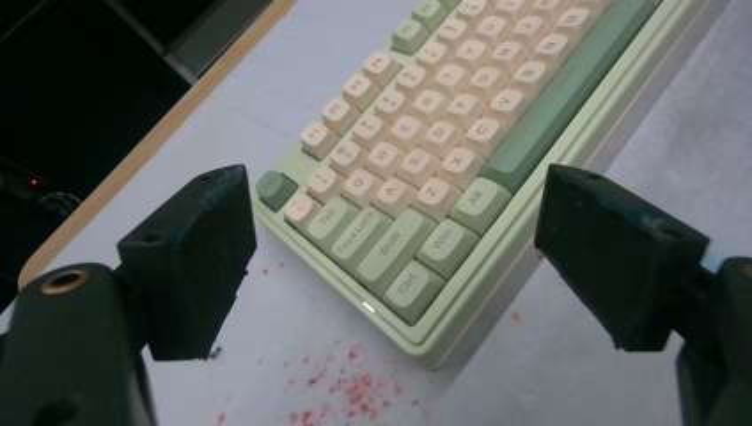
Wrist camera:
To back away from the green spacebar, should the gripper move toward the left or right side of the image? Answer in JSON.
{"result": "left"}
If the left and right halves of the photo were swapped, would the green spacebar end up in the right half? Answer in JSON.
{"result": "no"}
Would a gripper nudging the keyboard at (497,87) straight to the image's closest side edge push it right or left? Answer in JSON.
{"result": "right"}
